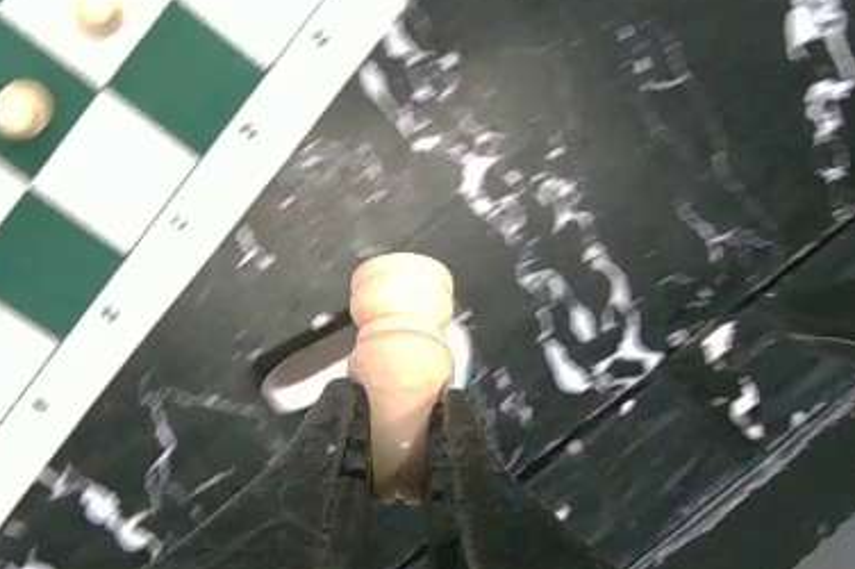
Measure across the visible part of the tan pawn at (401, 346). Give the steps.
True span ≈ 3.8 cm
Edge pixels: (401, 253), (401, 499)
Apparent span = 499 - 253 = 246 px
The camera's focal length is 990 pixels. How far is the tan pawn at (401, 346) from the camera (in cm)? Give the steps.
Distance from the camera = focal length * true span / apparent span = 990 * 3.8 / 246 = 15.3 cm
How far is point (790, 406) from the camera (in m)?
0.410
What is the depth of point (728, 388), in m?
0.397
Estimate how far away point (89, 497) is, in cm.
33.1
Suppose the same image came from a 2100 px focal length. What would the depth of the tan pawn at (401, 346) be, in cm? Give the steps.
Distance from the camera = focal length * true span / apparent span = 2100 * 3.8 / 246 = 32.4 cm
